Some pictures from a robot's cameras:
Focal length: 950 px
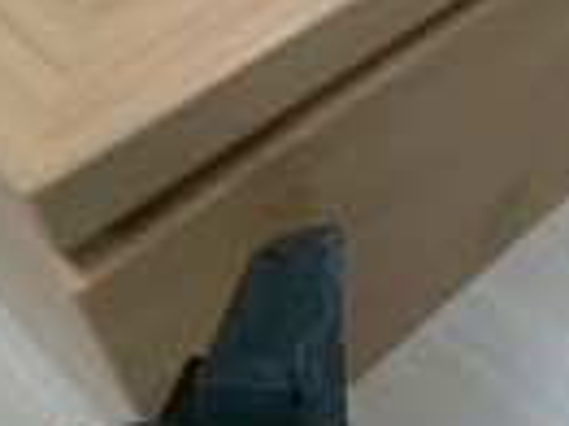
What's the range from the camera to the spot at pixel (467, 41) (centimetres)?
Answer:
14.4 cm.
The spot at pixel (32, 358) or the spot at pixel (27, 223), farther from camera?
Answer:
The spot at pixel (32, 358) lies farther out.
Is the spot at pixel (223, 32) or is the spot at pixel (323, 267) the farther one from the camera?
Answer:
The spot at pixel (223, 32) is further.
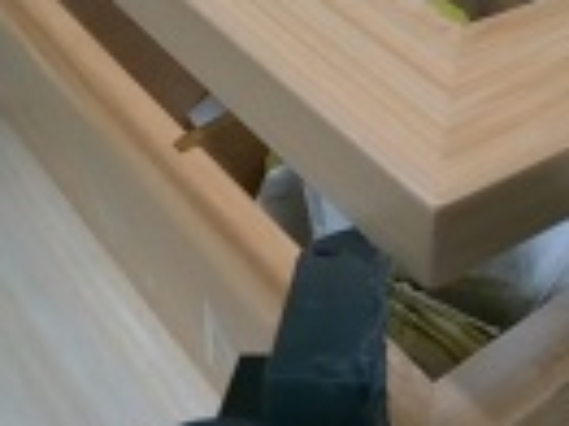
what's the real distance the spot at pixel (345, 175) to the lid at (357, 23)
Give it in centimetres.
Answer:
Just about 2.2 cm.
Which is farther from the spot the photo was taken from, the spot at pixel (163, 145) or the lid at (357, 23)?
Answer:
The spot at pixel (163, 145) sits farther back.
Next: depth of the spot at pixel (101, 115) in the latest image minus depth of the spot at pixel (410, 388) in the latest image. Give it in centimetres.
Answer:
That's about 5.5 cm.
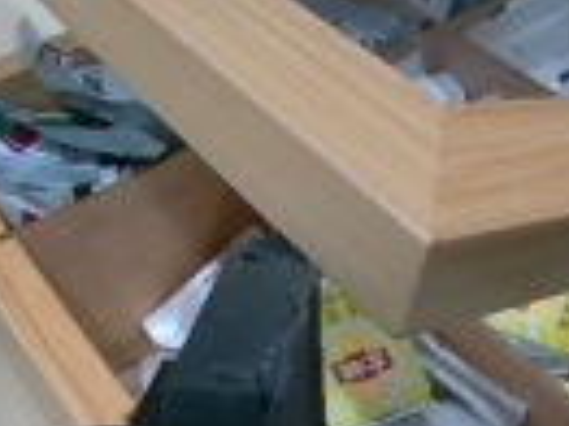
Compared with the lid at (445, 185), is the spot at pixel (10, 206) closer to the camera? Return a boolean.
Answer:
False
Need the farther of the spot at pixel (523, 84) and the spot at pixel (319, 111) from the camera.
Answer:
Probably the spot at pixel (523, 84).
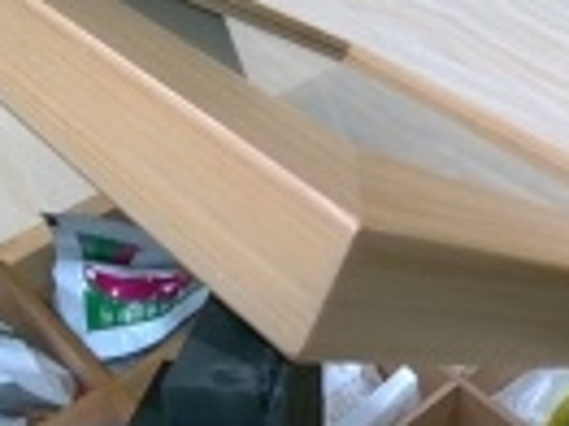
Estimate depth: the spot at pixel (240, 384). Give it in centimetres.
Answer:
Approximately 7.2 cm.
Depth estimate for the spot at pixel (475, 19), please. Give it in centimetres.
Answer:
The spot at pixel (475, 19) sits about 54.3 cm away.
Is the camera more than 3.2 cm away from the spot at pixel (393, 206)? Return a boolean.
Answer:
True
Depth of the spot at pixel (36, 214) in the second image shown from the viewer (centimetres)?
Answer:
I'd say 27.9 cm.
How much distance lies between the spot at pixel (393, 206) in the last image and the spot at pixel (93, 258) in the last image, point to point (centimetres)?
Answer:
My estimate is 25.1 cm.
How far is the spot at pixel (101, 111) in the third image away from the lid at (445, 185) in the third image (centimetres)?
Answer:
Close to 20.6 cm.
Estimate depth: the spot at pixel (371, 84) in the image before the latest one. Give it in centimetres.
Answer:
It's roughly 10.3 cm from the lens.
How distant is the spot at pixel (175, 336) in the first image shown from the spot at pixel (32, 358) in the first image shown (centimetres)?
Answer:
Close to 7.5 cm.
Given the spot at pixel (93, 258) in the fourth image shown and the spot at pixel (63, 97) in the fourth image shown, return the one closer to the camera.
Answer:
The spot at pixel (63, 97) in the fourth image shown is nearer the lens.
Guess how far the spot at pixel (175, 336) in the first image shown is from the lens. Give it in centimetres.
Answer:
Roughly 13.8 cm from the viewpoint.
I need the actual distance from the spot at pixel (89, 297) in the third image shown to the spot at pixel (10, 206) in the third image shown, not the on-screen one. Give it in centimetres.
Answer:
roughly 3.2 cm
